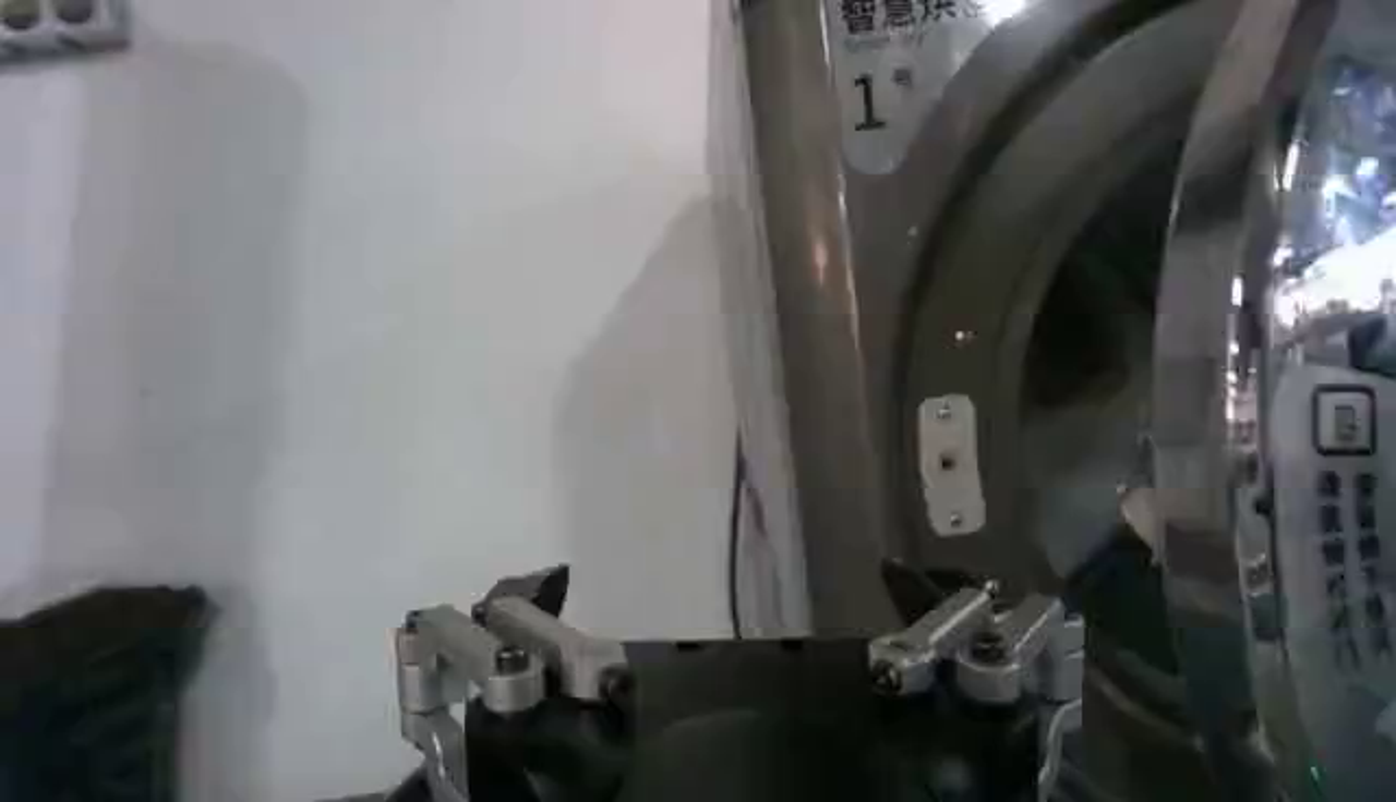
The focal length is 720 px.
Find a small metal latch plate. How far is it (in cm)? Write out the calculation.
Pixel: (952, 489)
Endpoints: (943, 398), (957, 534)
Apparent size = √((957 − 943)² + (534 − 398)²) = 137 px
Actual size ≈ 8.3 cm
Distance = focal length × actual size / apparent size = 720 × 8.3 / 137 = 43.6 cm
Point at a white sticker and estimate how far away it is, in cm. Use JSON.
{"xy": [904, 42], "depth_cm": 42.2}
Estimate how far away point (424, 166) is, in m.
1.194
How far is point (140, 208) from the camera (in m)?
1.208
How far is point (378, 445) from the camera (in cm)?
119.7
